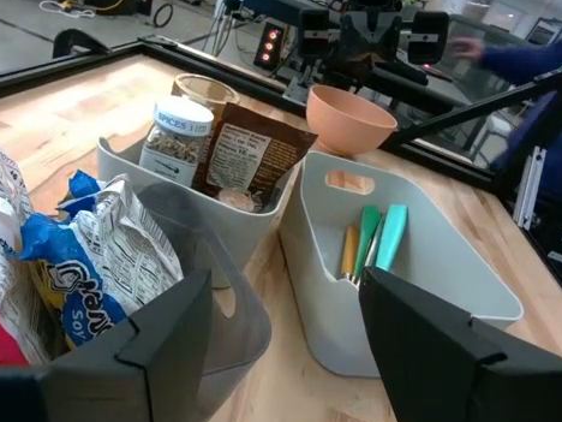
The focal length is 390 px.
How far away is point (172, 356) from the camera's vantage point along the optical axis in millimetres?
69

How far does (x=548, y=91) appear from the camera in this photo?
0.671 meters

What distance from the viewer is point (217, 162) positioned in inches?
12.77

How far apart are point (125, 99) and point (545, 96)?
710 mm

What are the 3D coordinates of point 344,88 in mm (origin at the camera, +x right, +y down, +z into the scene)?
(112, -221, 715)

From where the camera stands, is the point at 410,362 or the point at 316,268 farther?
the point at 316,268

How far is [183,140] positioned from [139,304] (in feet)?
0.373

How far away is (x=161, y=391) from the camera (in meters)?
0.063

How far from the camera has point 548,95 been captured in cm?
71.6

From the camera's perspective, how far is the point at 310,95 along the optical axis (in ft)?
1.992

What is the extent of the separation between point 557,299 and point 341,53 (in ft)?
1.353

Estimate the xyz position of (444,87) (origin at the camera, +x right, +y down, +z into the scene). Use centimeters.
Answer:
(50.2, -38.2, 123.9)

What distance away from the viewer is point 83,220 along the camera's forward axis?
0.580 feet

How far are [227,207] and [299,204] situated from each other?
0.096m

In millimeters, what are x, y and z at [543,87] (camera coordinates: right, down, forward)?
(431, -204, 672)

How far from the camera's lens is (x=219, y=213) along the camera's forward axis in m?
0.255

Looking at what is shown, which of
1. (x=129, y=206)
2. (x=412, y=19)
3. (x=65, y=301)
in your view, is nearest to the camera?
(x=65, y=301)

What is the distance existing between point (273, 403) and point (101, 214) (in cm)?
15.5

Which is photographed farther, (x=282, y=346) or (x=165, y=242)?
(x=282, y=346)

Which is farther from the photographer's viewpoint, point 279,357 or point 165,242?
point 279,357

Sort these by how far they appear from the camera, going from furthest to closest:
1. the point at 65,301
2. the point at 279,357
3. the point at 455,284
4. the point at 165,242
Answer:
1. the point at 455,284
2. the point at 279,357
3. the point at 165,242
4. the point at 65,301

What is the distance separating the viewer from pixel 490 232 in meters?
0.600

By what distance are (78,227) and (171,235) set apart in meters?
0.088
